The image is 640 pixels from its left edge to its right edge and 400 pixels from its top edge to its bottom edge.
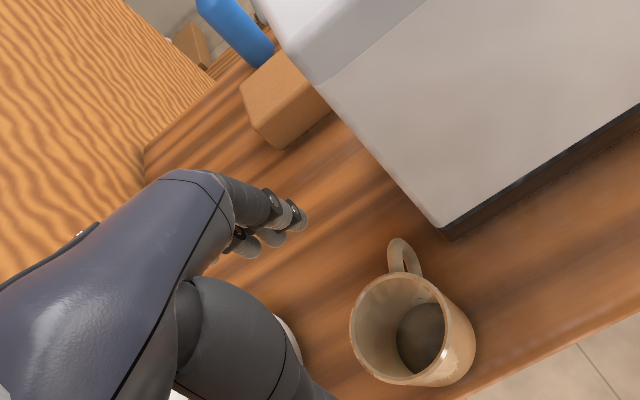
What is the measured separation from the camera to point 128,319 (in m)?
0.075

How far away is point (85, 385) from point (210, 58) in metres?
2.536

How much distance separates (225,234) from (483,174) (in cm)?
20.0

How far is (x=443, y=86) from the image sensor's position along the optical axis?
191 mm

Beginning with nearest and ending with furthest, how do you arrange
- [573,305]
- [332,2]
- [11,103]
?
[332,2], [573,305], [11,103]

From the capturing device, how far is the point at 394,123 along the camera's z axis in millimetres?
199

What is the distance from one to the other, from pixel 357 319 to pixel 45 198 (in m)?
0.446

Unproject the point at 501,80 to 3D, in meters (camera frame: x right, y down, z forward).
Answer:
(0.095, -0.063, 0.201)

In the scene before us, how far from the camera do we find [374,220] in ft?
1.250

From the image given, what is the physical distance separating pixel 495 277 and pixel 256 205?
0.220 meters

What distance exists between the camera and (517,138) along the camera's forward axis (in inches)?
9.60

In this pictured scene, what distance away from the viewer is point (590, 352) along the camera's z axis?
0.812 meters

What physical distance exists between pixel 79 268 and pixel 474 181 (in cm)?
24.4

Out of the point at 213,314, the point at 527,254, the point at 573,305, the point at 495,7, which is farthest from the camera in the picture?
the point at 527,254

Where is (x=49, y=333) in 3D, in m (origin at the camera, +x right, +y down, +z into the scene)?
(-0.046, 0.023, 0.065)

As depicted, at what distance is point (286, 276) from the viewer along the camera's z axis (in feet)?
1.350

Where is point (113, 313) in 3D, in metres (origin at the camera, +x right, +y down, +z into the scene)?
(-0.040, 0.022, 0.074)

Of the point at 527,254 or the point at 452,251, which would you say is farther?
the point at 452,251

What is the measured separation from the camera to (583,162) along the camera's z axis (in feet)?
0.972

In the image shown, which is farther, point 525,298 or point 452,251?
point 452,251

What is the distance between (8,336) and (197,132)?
0.612 metres

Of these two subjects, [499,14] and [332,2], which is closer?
[332,2]

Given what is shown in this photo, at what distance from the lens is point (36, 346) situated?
0.207 ft
